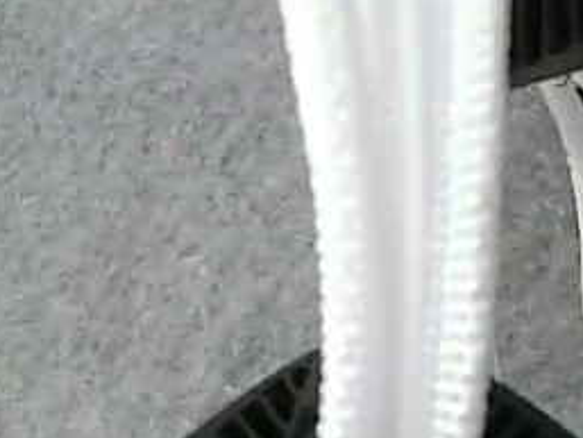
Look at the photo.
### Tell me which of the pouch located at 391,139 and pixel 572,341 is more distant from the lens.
Pixel 572,341.

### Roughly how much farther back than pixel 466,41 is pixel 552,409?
Approximately 20.0 cm.

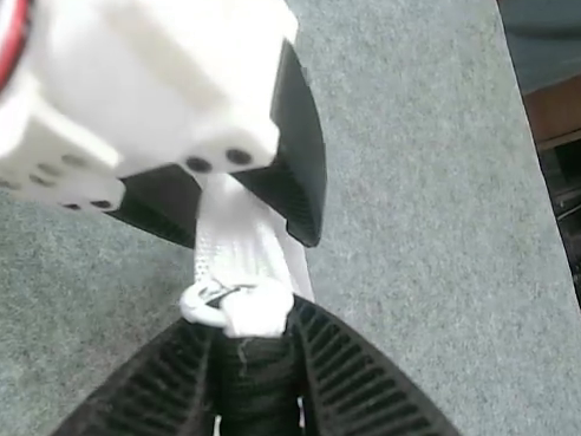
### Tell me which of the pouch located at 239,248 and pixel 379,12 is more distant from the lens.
Pixel 379,12.

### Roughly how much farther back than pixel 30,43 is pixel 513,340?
Approximately 35.6 cm.

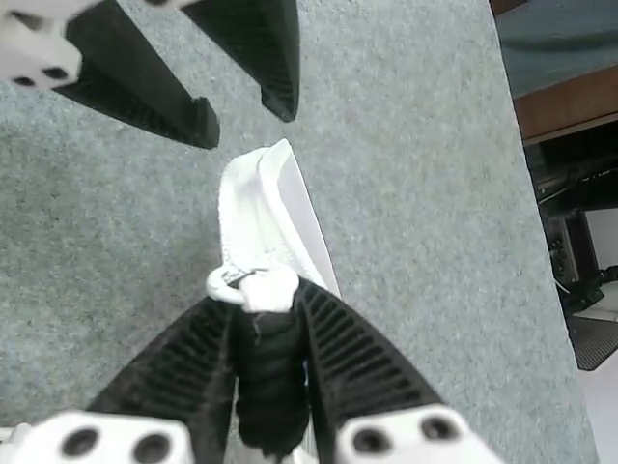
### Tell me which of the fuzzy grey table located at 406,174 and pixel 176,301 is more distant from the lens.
The fuzzy grey table located at 406,174.

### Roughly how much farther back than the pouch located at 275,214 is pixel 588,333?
Approximately 111.0 cm.

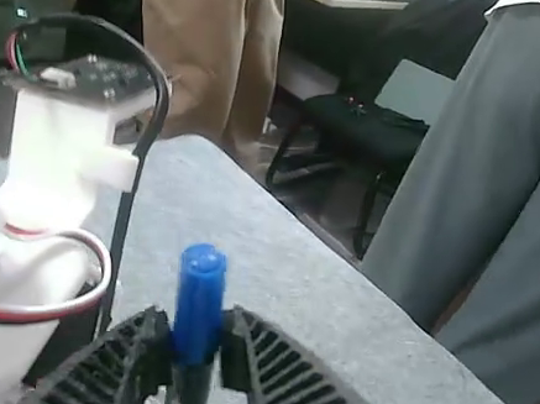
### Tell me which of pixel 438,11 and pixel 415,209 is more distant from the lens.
Pixel 438,11.

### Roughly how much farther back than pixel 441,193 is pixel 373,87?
Approximately 113.8 cm.

